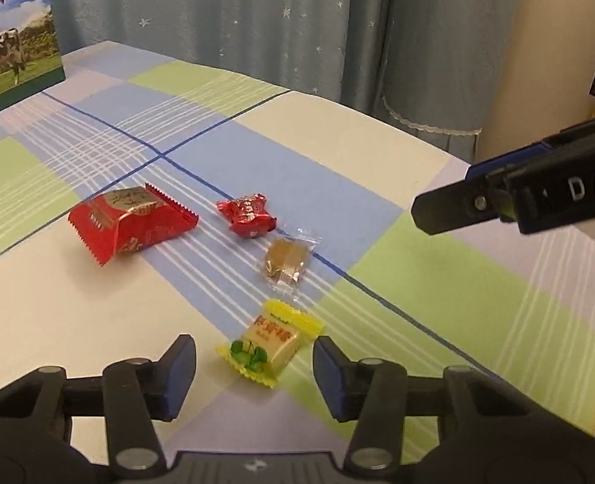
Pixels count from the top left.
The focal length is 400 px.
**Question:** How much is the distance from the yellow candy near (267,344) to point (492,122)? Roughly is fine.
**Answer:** That's roughly 1481 mm.

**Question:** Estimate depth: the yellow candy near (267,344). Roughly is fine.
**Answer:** About 176 mm from the camera.

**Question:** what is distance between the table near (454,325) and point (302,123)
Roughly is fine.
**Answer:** About 223 mm.

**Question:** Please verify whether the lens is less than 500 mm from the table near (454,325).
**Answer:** Yep.

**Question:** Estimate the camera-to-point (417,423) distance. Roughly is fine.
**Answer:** Looks like 159 mm.

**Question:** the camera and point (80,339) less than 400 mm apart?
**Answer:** Yep.

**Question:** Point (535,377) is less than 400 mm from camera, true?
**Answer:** Yep.

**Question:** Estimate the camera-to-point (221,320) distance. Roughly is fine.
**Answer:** Depth: 197 mm.

